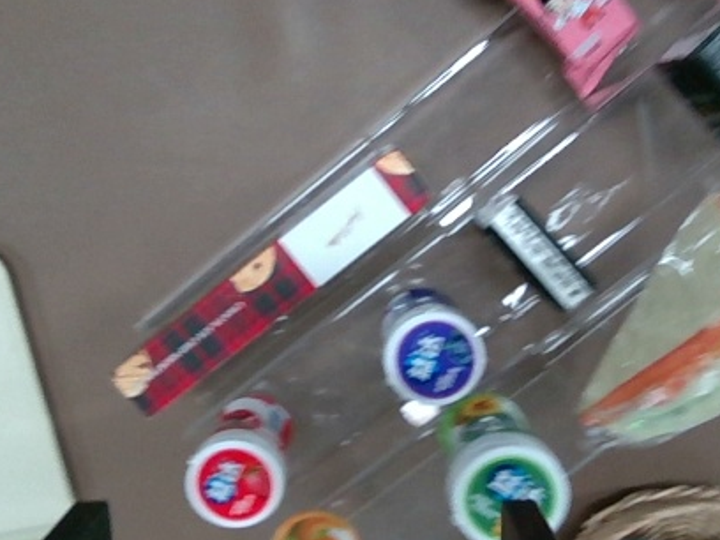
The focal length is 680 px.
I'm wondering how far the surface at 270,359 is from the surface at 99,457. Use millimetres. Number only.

172

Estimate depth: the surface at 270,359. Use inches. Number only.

21.4

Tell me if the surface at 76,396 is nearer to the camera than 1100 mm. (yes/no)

Yes.

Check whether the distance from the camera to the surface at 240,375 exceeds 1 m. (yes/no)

No.

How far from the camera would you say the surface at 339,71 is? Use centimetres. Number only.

52.0

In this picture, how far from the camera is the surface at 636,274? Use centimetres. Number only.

53.8

